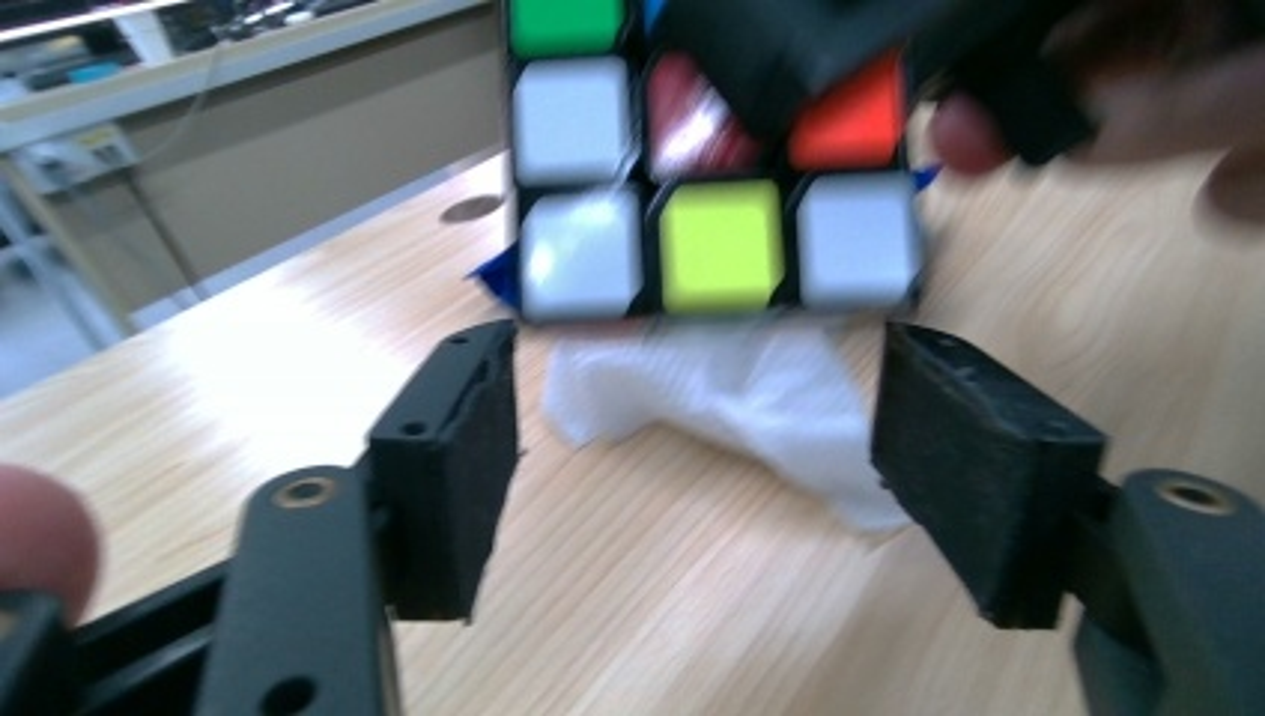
Answer down or up: on screen, which way is the tissue from the cube at x=717, y=237?
Answer:
down
Is the cube at x=717, y=237 narrow enough to fit in a gripper that opens to 0.03 m?
Answer:
Yes
Thinking about the tissue, would the cube at x=717, y=237 need to go farther away from the camera or closer to the camera to end up in the same spot?
Answer:
farther
